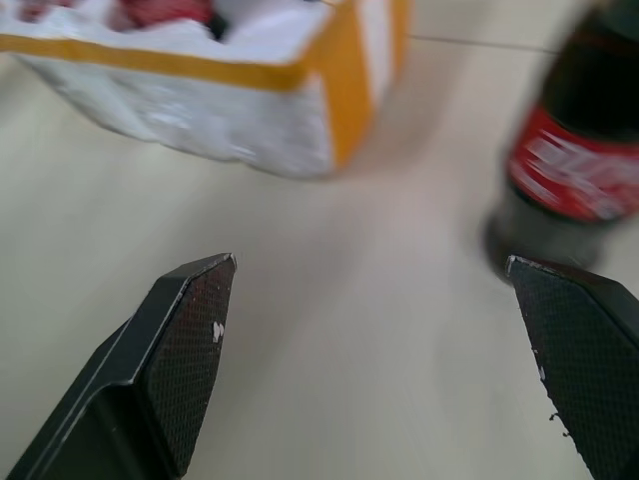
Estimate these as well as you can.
is there a lone bottle here
Write 1 for yes and 0 for no.

1

I need the actual distance from the spot at <307, 131> to the spot at <155, 106>, not the on-screen one.

about 4.2 inches

Based on this photo, what's the distance between the spot at <539, 129> and the spot at <333, 90>?

about 4.1 inches

